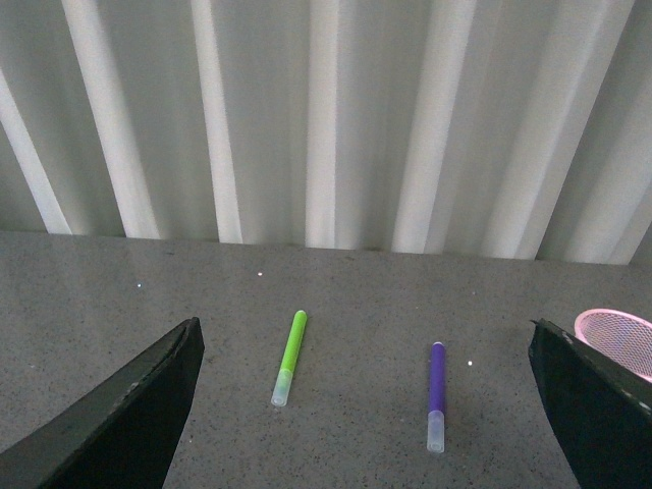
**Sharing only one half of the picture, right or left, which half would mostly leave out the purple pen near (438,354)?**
left

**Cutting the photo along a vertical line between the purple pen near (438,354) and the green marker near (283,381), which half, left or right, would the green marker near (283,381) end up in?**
left

